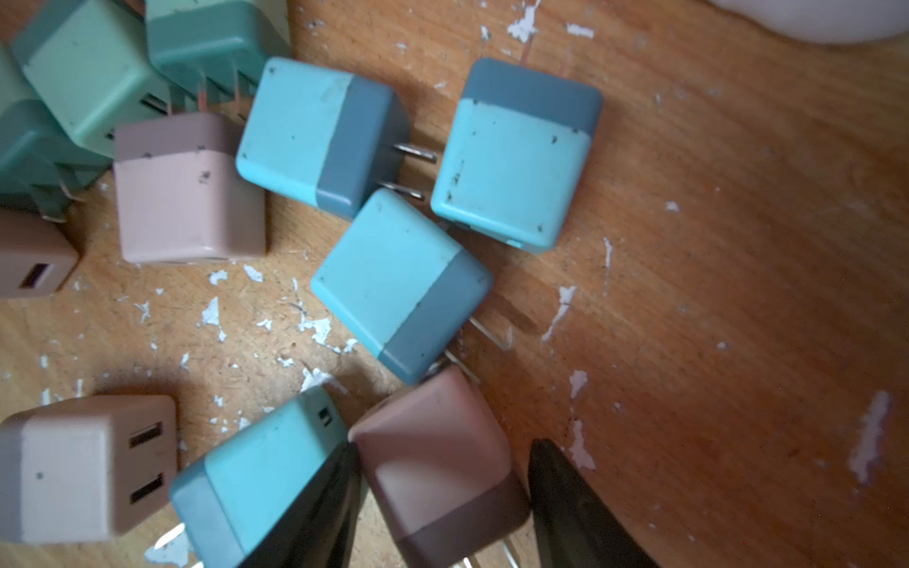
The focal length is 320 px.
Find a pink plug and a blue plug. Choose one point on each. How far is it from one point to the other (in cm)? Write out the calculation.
Pink plug: pixel (443, 476), depth ≈ 8.2 cm
Blue plug: pixel (260, 473), depth ≈ 10.0 cm
Gap across the image ≈ 5.8 cm
Depth gap = 10.0 - 8.2 = 1.8 cm
Distance = √(gap across the image² + depth gap²) = √(5.8² + 1.8²) = 6.1 cm
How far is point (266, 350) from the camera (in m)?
0.127
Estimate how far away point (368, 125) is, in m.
0.099
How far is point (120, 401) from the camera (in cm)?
12.0
